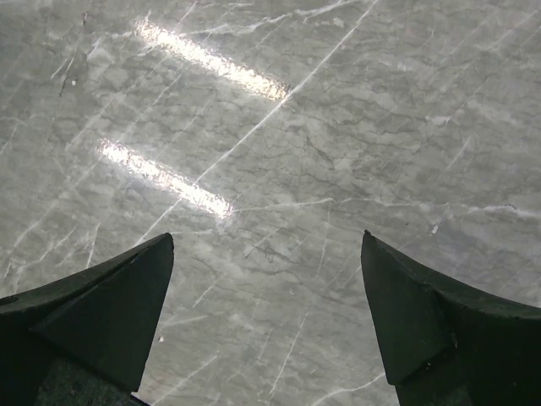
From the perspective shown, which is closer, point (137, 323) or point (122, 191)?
point (137, 323)

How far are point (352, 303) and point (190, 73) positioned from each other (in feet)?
0.766

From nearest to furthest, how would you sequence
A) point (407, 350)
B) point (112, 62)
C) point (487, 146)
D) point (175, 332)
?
point (407, 350) < point (487, 146) < point (112, 62) < point (175, 332)

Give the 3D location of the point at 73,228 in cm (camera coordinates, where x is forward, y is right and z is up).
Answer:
(31.2, -19.3, -2.6)

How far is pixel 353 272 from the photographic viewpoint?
0.901ft

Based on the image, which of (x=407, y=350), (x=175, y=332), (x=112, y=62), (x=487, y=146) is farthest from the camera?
(x=175, y=332)

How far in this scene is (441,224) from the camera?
0.258m

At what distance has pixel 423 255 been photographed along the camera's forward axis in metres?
0.264

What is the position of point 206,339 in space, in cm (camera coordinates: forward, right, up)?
(30.6, -6.5, -12.8)

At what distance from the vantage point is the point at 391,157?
0.843ft

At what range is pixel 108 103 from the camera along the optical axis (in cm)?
28.8

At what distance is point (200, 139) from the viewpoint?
10.99 inches

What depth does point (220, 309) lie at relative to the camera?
0.299 meters

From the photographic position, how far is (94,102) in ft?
0.951

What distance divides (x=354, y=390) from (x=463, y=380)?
10.16 inches

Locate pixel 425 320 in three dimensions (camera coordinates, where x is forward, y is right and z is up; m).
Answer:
(0.084, 0.038, -0.030)

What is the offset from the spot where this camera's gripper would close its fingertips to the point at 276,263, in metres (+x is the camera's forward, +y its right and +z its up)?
(0.135, 0.005, -0.034)

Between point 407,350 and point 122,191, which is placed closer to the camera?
point 407,350

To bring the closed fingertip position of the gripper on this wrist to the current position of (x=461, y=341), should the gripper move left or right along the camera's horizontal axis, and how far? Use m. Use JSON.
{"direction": "right", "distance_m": 0.043}

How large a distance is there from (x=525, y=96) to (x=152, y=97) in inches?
11.34

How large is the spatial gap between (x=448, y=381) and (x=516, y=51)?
253 millimetres

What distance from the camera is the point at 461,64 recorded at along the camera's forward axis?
0.240 m

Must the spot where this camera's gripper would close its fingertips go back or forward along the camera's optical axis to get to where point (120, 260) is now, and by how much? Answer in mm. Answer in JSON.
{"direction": "back", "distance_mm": 38}

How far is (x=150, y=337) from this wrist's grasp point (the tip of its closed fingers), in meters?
0.059

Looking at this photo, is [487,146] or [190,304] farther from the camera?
[190,304]

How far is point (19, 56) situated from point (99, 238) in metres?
0.178

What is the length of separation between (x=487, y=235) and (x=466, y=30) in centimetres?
15.3
